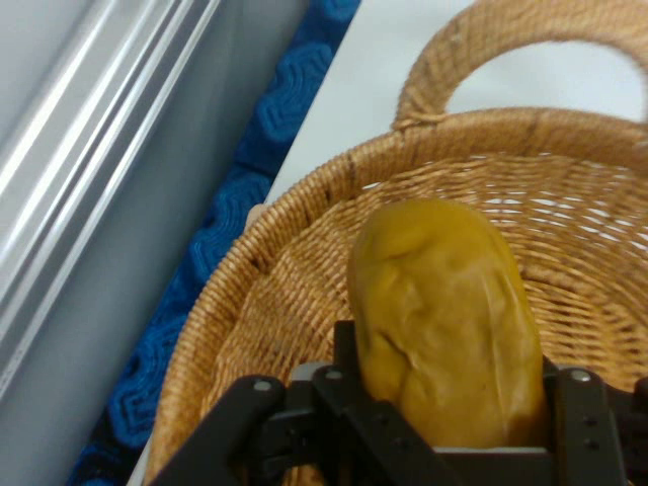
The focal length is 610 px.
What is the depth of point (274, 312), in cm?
26.4
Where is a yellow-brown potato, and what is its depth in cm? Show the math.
Pixel: (444, 324)
Edges: (356, 341), (533, 313)
Size in pixels = sqrt((533 - 356)^2 + (341 - 313)^2) = 179 px
Real size: about 4.1 cm
Depth = focal length * real size / size in pixels = 610 * 4.1 / 179 = 14.0 cm
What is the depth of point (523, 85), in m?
0.341
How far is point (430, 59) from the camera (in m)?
0.225
